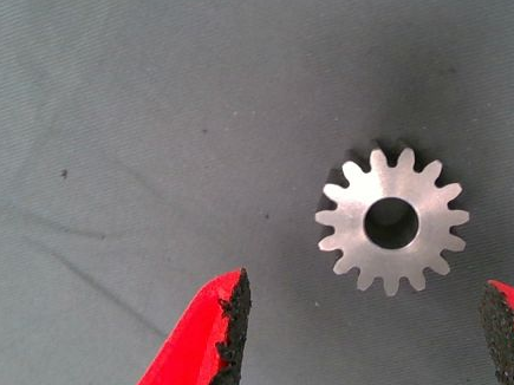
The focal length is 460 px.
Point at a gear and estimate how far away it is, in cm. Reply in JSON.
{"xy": [366, 248], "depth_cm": 13.9}
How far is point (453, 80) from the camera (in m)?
0.14
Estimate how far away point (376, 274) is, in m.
0.14
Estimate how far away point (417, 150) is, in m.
0.14
